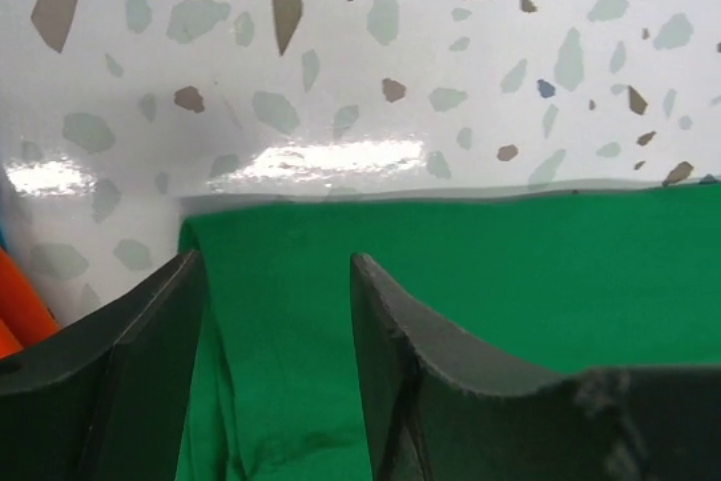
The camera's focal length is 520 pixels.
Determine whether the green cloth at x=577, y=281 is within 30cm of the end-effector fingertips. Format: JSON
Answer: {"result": true}
